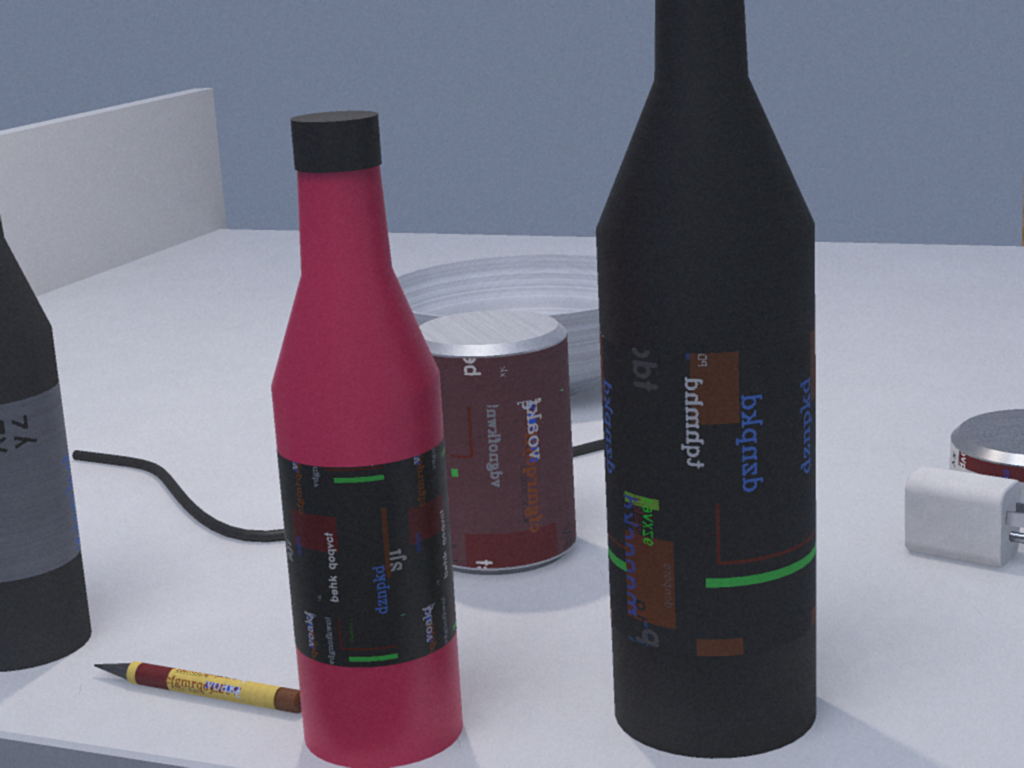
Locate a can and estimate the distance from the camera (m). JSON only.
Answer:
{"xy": [505, 438], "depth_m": 0.757}

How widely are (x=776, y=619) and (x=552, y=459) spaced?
200mm

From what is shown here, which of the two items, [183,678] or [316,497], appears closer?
[316,497]

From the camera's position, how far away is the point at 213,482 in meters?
0.93

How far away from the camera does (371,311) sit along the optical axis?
1.884 feet

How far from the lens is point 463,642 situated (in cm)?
70.9

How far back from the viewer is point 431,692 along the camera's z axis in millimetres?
609

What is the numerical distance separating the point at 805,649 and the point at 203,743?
227 mm

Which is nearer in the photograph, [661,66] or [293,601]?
[661,66]

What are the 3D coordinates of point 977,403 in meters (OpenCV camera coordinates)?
(0.275, 0.012, 0.995)

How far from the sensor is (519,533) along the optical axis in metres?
0.77

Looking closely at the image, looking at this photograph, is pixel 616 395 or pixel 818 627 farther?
pixel 818 627

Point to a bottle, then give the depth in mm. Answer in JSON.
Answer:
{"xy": [362, 473], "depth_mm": 577}

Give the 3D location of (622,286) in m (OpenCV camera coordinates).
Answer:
(0.037, -0.033, 0.570)

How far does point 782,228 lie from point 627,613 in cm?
15.0

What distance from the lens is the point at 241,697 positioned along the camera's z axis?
0.66 metres

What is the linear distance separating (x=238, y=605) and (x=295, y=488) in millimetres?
189

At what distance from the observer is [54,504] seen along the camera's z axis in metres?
0.70

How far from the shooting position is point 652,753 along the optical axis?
0.61 metres
